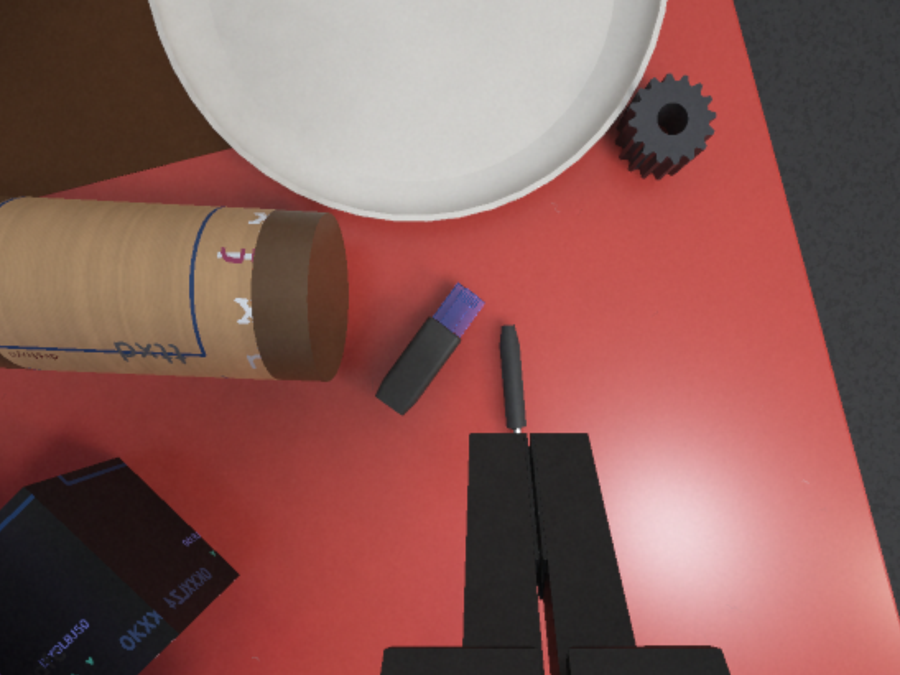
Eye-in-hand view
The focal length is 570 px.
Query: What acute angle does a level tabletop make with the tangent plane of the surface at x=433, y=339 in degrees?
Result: ~0°
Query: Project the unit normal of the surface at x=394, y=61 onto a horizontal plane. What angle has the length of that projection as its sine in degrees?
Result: ~0°
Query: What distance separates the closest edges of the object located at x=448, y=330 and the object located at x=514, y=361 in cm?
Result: ~0.9 centimeters
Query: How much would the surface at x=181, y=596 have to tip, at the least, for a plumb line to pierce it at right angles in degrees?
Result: ~90°
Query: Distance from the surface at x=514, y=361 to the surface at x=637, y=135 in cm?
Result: ~8.4 centimeters
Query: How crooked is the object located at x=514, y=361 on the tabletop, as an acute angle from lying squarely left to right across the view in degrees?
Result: ~85°
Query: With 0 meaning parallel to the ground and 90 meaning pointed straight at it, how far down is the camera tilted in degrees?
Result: ~88°
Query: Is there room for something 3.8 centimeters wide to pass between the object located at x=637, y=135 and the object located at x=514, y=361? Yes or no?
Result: yes
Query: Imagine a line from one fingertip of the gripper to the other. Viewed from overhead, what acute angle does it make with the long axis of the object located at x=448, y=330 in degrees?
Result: ~54°
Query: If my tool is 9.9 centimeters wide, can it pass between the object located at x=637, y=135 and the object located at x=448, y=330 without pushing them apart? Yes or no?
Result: no
